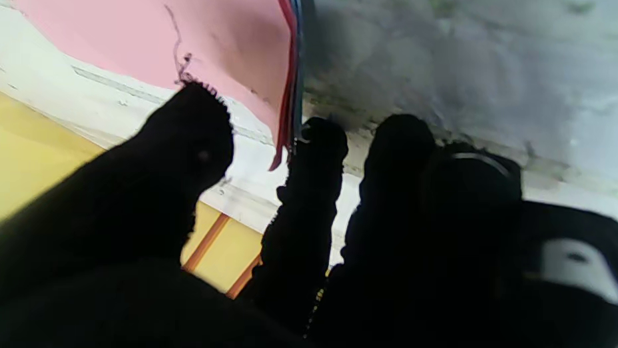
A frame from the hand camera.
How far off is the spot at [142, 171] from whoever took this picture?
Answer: around 0.068 m
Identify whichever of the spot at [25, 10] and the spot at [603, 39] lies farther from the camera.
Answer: the spot at [25, 10]
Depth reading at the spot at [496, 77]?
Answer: around 0.079 m
